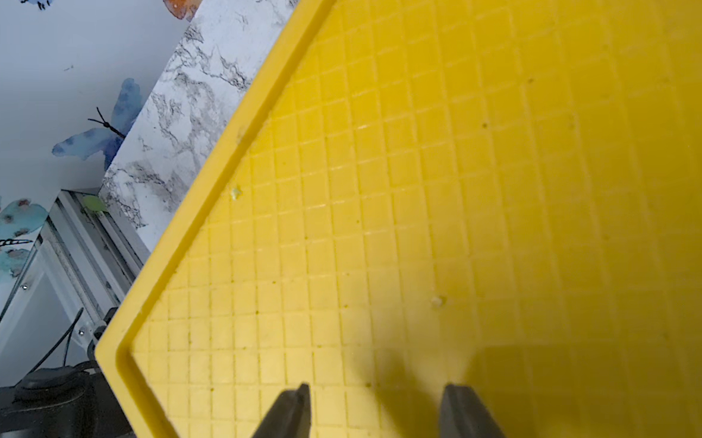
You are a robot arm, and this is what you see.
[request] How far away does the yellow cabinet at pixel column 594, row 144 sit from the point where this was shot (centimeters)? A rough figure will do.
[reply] About 9 cm.
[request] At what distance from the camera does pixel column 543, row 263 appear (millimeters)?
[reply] Roughly 93 mm.
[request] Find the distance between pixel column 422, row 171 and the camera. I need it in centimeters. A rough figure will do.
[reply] 11 cm from the camera.
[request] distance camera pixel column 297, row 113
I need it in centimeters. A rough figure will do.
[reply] I'd estimate 13 cm.
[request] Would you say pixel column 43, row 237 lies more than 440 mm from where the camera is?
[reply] Yes.
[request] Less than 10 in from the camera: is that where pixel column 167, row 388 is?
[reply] Yes.
